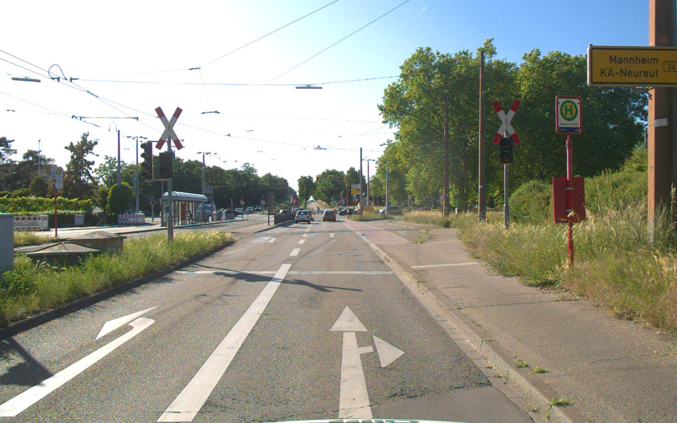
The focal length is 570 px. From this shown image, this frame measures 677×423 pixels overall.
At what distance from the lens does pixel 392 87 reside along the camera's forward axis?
58.4 metres

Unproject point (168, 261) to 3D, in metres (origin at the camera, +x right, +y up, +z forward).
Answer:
(-4.43, -1.28, 14.32)

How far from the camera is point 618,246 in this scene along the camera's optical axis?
27.7 ft

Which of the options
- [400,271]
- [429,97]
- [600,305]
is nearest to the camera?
[600,305]

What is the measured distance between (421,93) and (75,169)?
41.1 meters

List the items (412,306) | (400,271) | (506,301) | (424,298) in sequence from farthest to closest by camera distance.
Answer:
(400,271) > (424,298) > (412,306) > (506,301)

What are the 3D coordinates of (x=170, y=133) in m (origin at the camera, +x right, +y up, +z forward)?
(-5.28, 2.15, 17.32)

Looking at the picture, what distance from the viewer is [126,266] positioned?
38.1 ft

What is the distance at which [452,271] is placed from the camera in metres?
12.1

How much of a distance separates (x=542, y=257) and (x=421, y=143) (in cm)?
4435

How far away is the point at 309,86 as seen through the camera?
34.4 m

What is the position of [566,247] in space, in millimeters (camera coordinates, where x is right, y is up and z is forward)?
(3903, -655, 9984)

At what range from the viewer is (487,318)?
23.8 ft

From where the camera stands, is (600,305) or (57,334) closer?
(57,334)

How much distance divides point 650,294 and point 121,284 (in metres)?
8.70

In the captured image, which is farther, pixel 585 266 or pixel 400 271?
pixel 400 271

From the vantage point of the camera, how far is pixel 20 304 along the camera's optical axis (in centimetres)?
766

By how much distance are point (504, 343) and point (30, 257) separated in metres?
8.88

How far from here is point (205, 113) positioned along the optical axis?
2489cm

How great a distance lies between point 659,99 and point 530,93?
16.1 metres

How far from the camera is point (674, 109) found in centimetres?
6221

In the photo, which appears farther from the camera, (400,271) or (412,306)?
(400,271)

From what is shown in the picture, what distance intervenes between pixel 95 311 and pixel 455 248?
1207 cm
